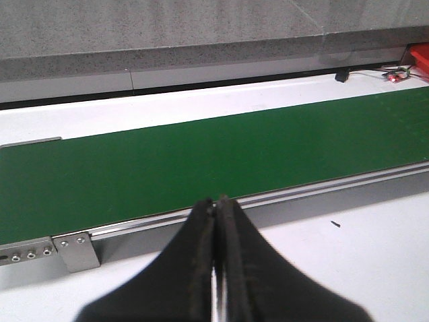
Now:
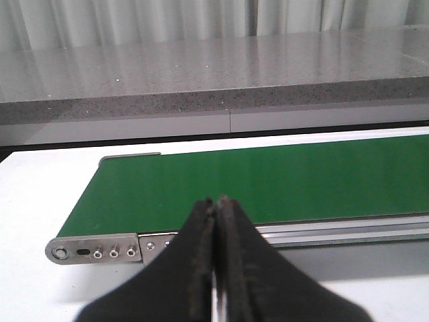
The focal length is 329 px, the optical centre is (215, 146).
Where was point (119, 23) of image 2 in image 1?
out of view
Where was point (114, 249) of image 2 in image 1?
[30, 252]
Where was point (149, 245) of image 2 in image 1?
[63, 243]
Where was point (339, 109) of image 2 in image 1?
[233, 65]
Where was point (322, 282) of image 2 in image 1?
hidden
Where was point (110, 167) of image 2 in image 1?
[11, 158]
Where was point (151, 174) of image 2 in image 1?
[54, 165]
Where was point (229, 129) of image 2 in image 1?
[132, 86]
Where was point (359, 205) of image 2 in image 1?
[236, 186]
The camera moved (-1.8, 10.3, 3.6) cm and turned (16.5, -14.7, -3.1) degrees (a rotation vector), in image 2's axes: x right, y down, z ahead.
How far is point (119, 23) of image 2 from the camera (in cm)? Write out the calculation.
Same point in image 1: out of view, so can't triangulate
Depth by eye ~ 104.6 cm
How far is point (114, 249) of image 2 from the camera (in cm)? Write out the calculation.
Same point in image 1: (30, 252)
Lens distortion: small
With the camera's turn undone = (30, 252) rotated by (-16.5, 14.7, 3.1) degrees = (105, 342)
Disparity in y = 342 - 249 = 93 px
Pixels from centre = 342 - 146 = 196 px
Depth = (focal length * move down - pixels from centre * move ahead) / disparity = (329 * 10.3 - 196 * 3.6) / 93 = (3388.7 - 705.6) / 93 = 2683.1 / 93 = 28.9 cm
